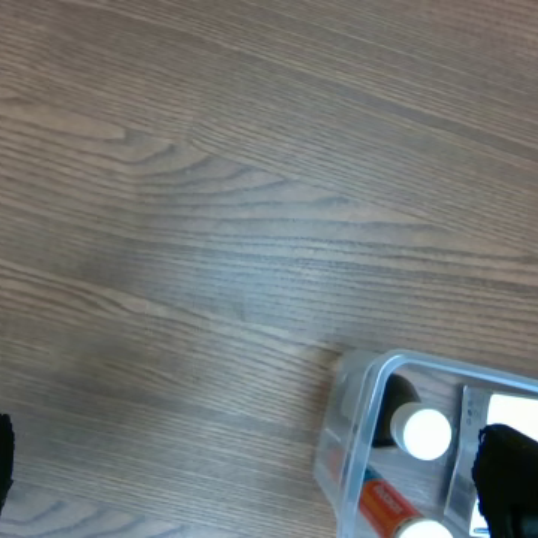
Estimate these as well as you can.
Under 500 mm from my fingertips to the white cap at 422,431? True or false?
True.
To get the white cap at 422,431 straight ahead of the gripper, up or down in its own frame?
Down.
